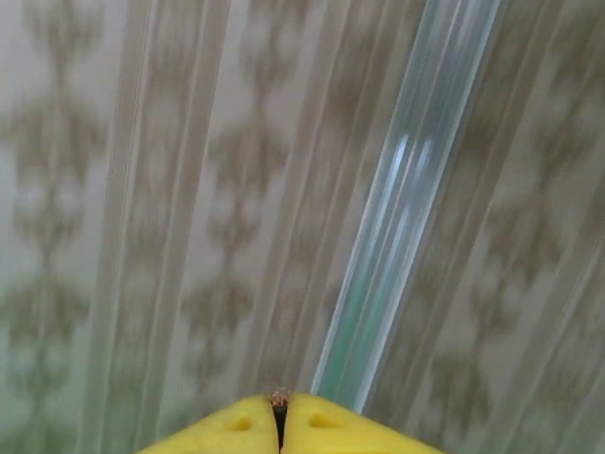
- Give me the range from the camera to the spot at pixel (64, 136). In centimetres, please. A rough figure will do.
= 34
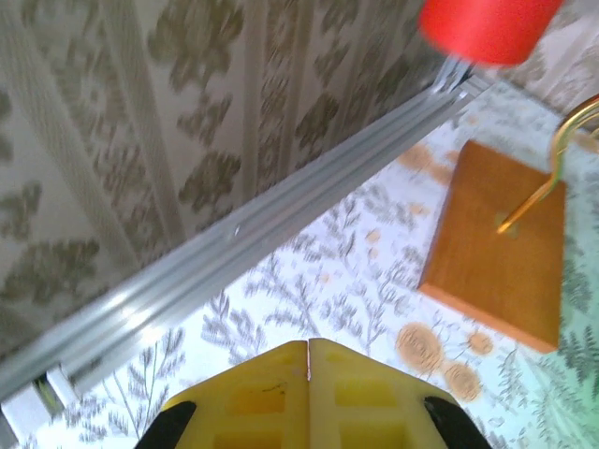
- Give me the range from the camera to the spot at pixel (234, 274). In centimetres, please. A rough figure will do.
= 31
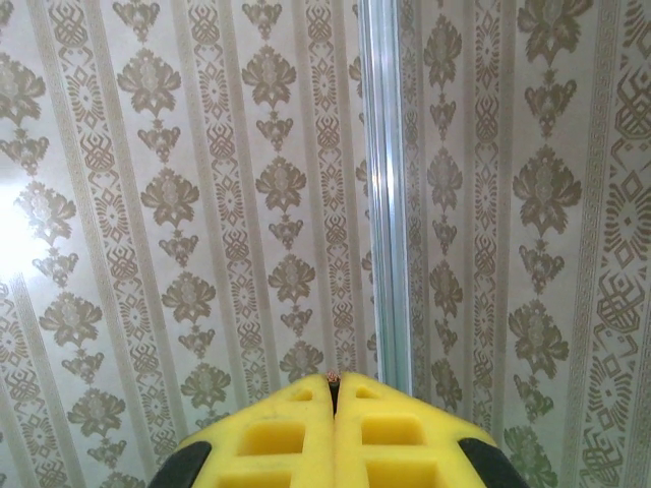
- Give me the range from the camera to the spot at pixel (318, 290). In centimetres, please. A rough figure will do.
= 58
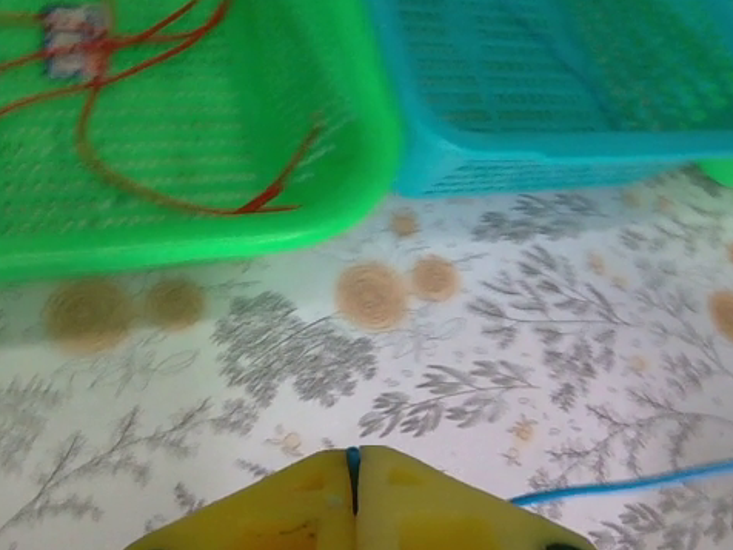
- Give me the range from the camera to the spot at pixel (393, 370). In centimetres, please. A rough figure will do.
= 32
